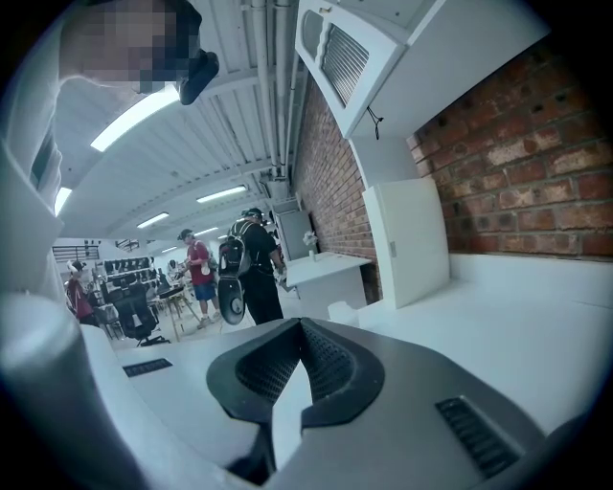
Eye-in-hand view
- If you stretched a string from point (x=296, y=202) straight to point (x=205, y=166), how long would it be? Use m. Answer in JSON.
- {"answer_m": 1.94}
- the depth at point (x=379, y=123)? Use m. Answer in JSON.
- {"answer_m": 0.31}
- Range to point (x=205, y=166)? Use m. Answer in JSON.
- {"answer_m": 2.21}
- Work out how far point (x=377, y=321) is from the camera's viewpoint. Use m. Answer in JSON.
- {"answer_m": 0.31}
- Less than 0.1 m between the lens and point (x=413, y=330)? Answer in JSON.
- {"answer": false}
